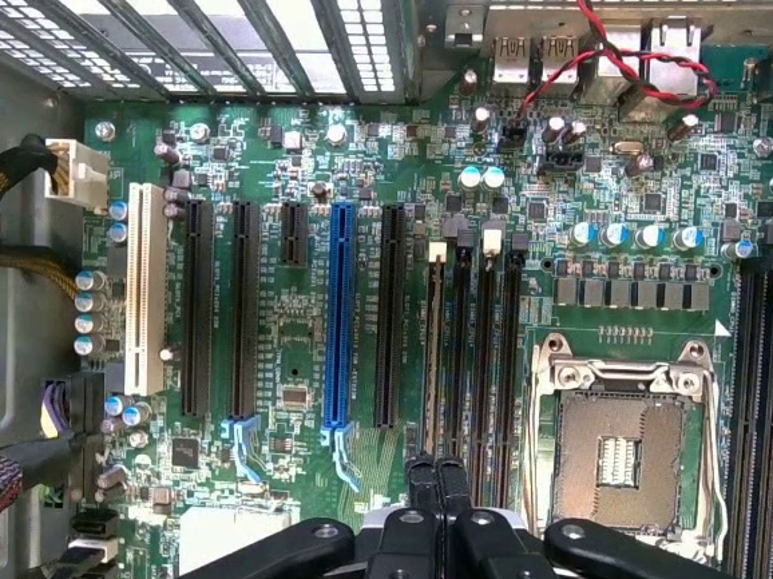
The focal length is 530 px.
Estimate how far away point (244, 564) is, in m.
0.090
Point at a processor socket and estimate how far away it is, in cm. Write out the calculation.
Pixel: (627, 448)
Endpoints: (522, 443), (717, 449)
Apparent size = sqrt((717 - 522)^2 + (449 - 443)^2) = 195 px
True size: about 7.6 cm
Depth = focal length * true size / apparent size = 530 * 7.6 / 195 = 20.7 cm
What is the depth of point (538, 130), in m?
0.211
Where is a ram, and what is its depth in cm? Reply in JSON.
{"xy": [436, 336], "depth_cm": 21.4}
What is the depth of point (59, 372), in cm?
22.3
